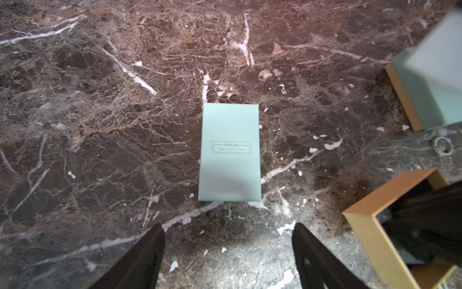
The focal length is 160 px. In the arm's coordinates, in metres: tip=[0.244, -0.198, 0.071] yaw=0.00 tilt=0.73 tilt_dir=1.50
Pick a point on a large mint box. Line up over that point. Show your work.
Large mint box: pixel (230, 177)
Spot straight below the gripper: (222, 214)
Error right in the image ≈ 0.005 m
Error up in the image ≈ 0.031 m
Image right, in the arm's axes = (cos(yaw), sin(yaw)) = (cos(0.00), sin(0.00)) = (1.000, 0.000)
Image up, in the arm's axes = (-sin(yaw), cos(yaw)) = (0.000, 1.000)
Move = error right × image right + error up × image up = 0.005 × (1.000, 0.000) + 0.031 × (0.000, 1.000) = (0.005, 0.031) m
Target = tip + move = (0.244, -0.198) + (0.005, 0.031) = (0.249, -0.167) m
Length of the move = √(0.005² + 0.031²) = 0.031 m
Lined up already (within 0.02 m)? 0.031 ≥ 0.02, so no
